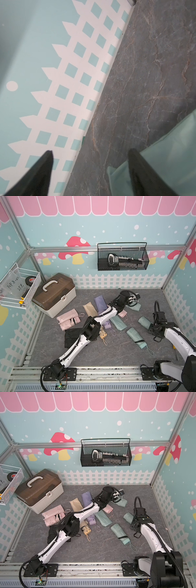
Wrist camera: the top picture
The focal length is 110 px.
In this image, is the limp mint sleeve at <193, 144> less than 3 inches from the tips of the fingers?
no

